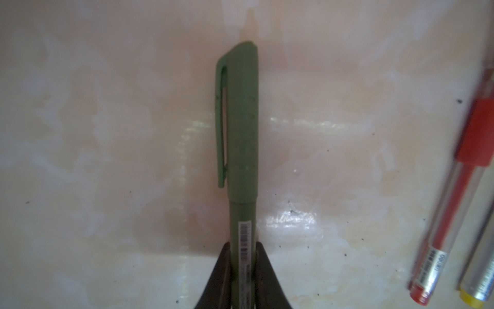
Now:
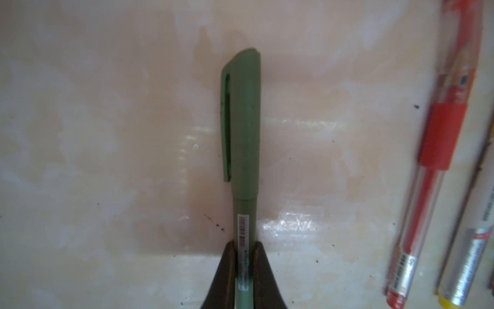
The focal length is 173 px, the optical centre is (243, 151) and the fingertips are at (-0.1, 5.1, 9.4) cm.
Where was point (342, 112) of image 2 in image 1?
[382, 105]
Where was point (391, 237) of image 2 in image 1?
[420, 232]
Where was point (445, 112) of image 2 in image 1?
[489, 108]
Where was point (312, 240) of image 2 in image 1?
[343, 233]
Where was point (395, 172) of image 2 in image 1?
[430, 167]
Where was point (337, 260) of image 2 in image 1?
[365, 254]
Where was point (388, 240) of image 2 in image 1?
[416, 236]
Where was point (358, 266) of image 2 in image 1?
[384, 260]
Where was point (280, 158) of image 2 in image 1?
[317, 150]
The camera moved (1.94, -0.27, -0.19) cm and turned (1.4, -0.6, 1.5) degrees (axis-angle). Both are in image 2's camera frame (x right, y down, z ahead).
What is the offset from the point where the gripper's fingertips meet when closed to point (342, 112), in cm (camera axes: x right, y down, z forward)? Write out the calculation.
Match in image 1: (382, 105)
Lens distortion: small
With the camera's turn undone = (382, 105) rotated by (-1.4, 0.6, -1.5) degrees = (383, 105)
Shift in x = 383 - 342 = 41 px
Pixels from centre = 383 - 243 = 140 px
Depth = (focal length * move right - pixels from centre * move ahead) / shift = (173 * 1.94 - 140 * (-0.19)) / 41 = (335.62 - (-26.6)) / 41 = 362.22 / 41 = 8.8 cm
Right of the camera ~ 5.1 cm
Down from the camera ~ -1.8 cm
From the fingertips = (right, down, depth) - fingertips = (5.1, -1.8, 8.8) - (-0.1, 5.1, 9.4) = (5.2, -6.9, -0.6) cm
Between the fingers? no
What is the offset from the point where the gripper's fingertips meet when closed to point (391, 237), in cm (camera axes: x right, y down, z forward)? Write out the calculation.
Match in image 1: (420, 232)
Lens distortion: small
With the camera's turn undone = (420, 232) rotated by (-1.4, 0.6, -1.5) degrees = (428, 233)
Shift in x = 428 - 391 = 37 px
Pixels from centre = 428 - 243 = 185 px
Depth = (focal length * move right - pixels from centre * move ahead) / shift = (173 * 1.94 - 185 * (-0.19)) / 37 = (335.62 - (-35.15)) / 37 = 370.77 / 37 = 10.0 cm
Right of the camera ~ 8.6 cm
Down from the camera ~ 4.7 cm
From the fingertips = (right, down, depth) - fingertips = (8.6, 4.7, 10.0) - (-0.1, 5.1, 9.4) = (8.7, -0.4, 0.6) cm
Between the fingers? no
